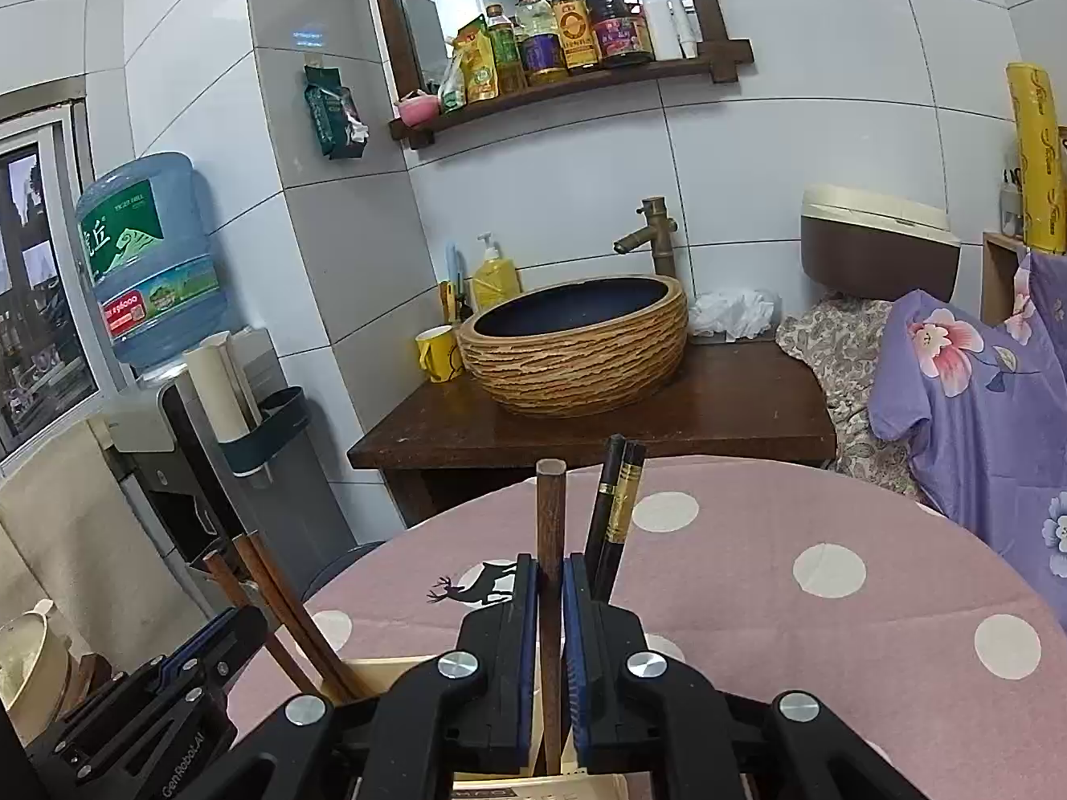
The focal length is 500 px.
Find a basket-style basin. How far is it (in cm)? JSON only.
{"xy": [580, 347], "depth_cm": 65.6}
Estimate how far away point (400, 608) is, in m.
0.468
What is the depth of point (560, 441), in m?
0.700
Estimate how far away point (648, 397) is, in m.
0.757
